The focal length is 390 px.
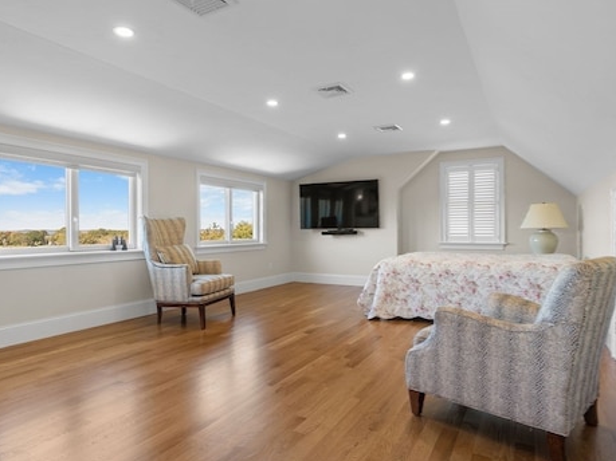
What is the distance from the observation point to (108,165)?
4720 millimetres

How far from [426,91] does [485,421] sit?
9.85ft

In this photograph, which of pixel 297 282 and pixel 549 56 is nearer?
pixel 549 56

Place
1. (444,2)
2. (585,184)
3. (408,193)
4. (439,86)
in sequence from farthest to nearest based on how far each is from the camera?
(408,193) > (585,184) > (439,86) > (444,2)

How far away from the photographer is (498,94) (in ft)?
11.9

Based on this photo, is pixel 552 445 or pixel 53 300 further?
pixel 53 300

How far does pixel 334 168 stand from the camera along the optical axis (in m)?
7.72

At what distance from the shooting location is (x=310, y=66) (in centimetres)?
329

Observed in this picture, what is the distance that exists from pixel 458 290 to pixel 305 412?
271cm

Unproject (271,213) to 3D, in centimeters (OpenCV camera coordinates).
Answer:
(-72, -33, 769)

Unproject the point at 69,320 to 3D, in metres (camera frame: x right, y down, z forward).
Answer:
(-2.61, 0.99, 4.27)

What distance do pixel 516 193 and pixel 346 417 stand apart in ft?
18.1

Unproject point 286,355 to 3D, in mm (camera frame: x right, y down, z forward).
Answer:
(-190, 1093, 3429)

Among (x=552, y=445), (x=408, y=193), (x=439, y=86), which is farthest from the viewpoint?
(x=408, y=193)

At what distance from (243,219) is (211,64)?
13.7ft

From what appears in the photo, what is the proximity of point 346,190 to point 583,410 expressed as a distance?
5824 mm

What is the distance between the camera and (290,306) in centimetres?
562

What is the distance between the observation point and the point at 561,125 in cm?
316

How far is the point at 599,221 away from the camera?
4001mm

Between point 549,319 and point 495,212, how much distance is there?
5.31 meters

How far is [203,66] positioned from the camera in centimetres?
322

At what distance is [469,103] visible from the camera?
429 cm
